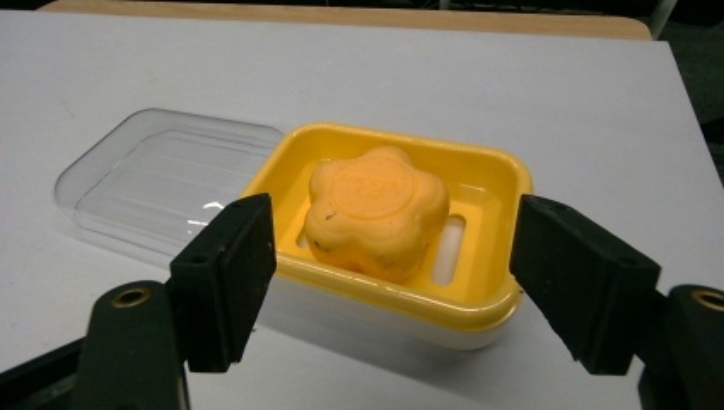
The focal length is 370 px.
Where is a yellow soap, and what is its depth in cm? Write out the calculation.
Location: (376, 217)
Edge pixels: (309, 191), (441, 227)
Span in pixels = sqrt((441 - 309)**2 + (227 - 191)**2) = 137 px
True span ~ 6.0 cm
Distance = focal length * true span / span in pixels = 370 * 6.0 / 137 = 16.2 cm
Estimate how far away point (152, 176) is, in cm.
24.7
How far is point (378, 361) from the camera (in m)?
0.157
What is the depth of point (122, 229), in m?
0.219
